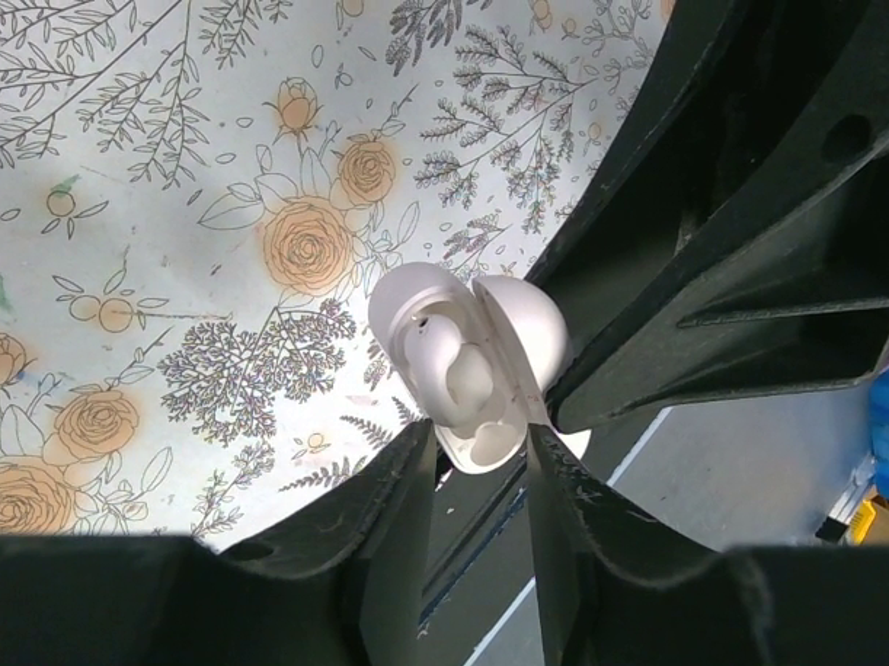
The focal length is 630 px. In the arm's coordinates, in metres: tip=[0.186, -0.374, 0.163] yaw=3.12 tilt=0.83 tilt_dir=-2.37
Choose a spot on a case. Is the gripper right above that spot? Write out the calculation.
Case: at (464, 356)
Spot straight below the gripper: (471, 430)
Error right in the image ≈ -0.004 m
Error up in the image ≈ 0.021 m
Image right, in the arm's axes = (cos(yaw), sin(yaw)) = (cos(3.12), sin(3.12)) = (-1.000, 0.022)
Image up, in the arm's axes = (-sin(yaw), cos(yaw)) = (-0.022, -1.000)
Move = error right * image right + error up * image up = -0.004 * (-1.000, 0.022) + 0.021 * (-0.022, -1.000) = (0.004, -0.021) m
Target = tip + move = (0.186, -0.374) + (0.004, -0.021) = (0.190, -0.395) m
Distance to move = sqrt(0.004^2 + (-0.021)^2) = 0.021 m
Lined up (within 0.02 m)? 0.021 >= 0.02, so no
